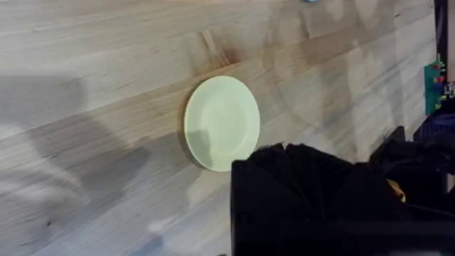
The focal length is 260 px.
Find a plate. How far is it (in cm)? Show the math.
Location: (222, 123)
Opposite edges: (222, 76), (222, 171)
Span in pixels = 171 - 76 = 95 px
Actual span ~ 11.4 cm
Depth = focal length * actual span / span in pixels = 260 * 11.4 / 95 = 31.2 cm
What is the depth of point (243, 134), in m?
0.338
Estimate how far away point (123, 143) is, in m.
0.246
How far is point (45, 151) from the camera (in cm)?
20.8
